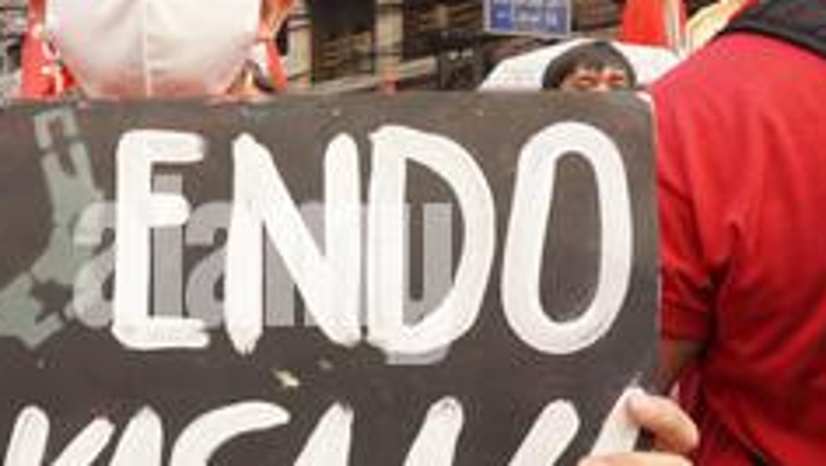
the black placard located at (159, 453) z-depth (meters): 1.091
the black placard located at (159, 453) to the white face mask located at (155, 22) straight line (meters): 0.361
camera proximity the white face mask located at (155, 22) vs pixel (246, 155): pixel (246, 155)
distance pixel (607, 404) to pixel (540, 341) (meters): 0.048
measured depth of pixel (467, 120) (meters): 1.087
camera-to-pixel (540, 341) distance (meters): 1.078
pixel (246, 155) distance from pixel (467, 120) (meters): 0.120
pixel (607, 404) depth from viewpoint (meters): 1.073
